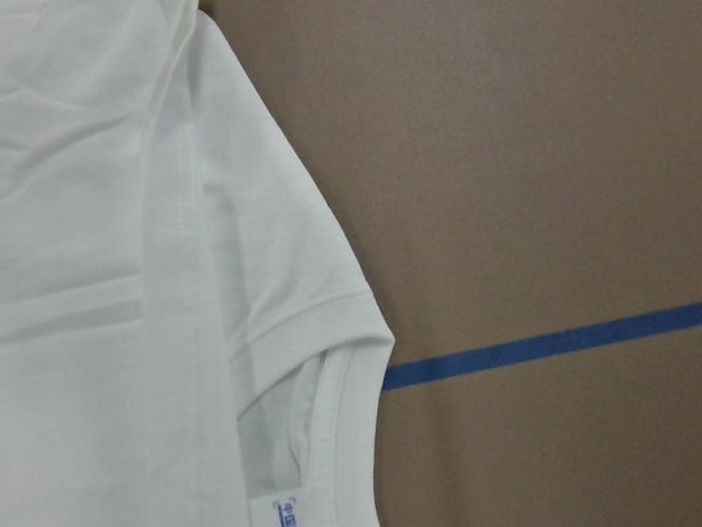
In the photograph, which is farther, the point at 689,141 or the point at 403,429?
the point at 689,141

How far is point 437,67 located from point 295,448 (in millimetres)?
190

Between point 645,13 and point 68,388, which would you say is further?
point 645,13

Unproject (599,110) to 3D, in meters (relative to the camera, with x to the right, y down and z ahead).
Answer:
(0.119, -0.074, 0.288)

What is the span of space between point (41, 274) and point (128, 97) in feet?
0.30

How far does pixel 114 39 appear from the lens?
296 millimetres

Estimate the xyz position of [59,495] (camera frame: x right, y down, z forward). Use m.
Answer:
(-0.122, 0.097, 0.255)

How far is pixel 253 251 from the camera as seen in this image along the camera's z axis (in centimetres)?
27.6

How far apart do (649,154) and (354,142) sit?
14.0 cm

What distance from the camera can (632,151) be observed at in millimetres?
284

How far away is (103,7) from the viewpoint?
0.30 meters

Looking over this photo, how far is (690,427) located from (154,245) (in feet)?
0.82

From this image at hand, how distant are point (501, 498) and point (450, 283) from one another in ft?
0.31

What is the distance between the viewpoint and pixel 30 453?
25.9 centimetres

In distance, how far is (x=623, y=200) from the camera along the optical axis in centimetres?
27.9

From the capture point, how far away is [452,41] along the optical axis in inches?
11.64

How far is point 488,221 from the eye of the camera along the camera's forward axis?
278mm

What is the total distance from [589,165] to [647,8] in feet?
0.30

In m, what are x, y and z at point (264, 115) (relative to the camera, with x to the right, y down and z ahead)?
(-0.041, -0.071, 0.289)

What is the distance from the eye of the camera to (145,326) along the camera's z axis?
26.9 cm

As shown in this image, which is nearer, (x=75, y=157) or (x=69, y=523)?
(x=69, y=523)
